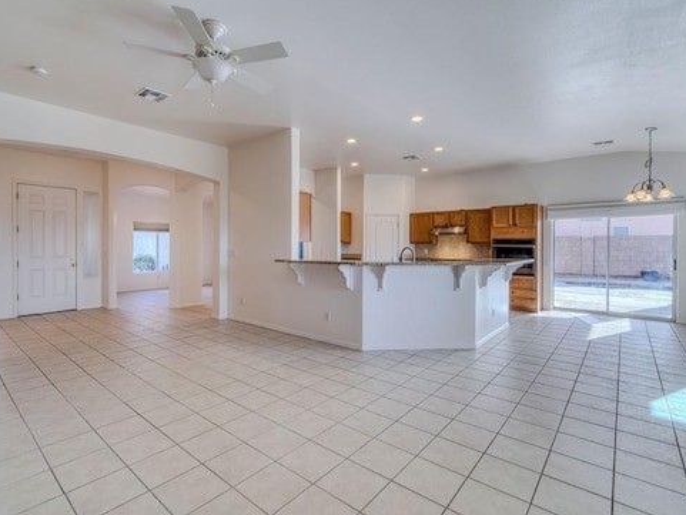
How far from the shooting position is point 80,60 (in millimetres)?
3140

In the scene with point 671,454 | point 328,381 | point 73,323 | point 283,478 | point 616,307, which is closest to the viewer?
point 283,478

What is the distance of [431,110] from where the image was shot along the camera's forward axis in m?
4.66

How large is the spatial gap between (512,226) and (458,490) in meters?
6.73

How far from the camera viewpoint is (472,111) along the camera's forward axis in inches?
186

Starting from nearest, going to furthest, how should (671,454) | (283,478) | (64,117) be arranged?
(283,478), (671,454), (64,117)

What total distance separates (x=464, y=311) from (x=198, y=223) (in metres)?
5.87

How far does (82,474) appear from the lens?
205 centimetres

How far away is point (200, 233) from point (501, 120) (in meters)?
6.14

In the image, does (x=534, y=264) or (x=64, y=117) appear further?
(x=534, y=264)

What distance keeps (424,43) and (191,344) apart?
14.0ft

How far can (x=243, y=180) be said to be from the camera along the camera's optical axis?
603 cm

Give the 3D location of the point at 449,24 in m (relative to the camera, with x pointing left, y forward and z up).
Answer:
(-0.79, 2.79, 1.76)

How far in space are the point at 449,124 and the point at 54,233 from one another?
7.33 metres

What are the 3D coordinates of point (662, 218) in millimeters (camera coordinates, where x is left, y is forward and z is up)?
(-5673, 7025, 703)

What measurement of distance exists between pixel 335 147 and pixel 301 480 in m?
5.31

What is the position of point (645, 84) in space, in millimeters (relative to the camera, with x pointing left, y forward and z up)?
(-3067, 3959, 1772)

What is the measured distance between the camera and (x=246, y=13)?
2.55 meters

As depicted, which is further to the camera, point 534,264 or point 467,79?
point 534,264

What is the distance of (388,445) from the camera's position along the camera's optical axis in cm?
249

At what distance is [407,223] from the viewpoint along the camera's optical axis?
909 centimetres

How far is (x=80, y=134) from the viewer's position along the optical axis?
4.45 metres
